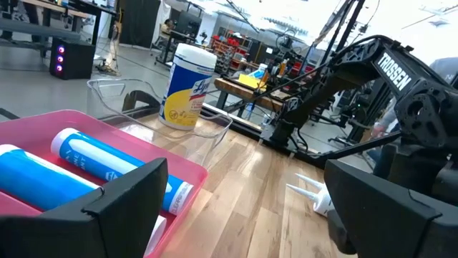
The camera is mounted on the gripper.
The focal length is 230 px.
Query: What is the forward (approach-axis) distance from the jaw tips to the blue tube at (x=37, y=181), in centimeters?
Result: 11.9
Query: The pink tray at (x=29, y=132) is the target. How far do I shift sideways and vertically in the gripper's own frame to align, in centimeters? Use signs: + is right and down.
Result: [-29.1, 5.6]
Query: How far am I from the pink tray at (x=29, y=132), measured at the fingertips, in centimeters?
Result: 35.8
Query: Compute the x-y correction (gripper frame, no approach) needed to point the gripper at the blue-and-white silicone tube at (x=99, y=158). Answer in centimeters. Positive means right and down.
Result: [-20.0, 9.5]
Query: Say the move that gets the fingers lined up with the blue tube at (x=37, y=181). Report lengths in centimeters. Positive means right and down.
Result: [-22.2, 8.2]
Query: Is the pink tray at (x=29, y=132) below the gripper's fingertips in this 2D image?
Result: no
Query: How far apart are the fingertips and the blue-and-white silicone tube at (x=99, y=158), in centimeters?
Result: 29.8
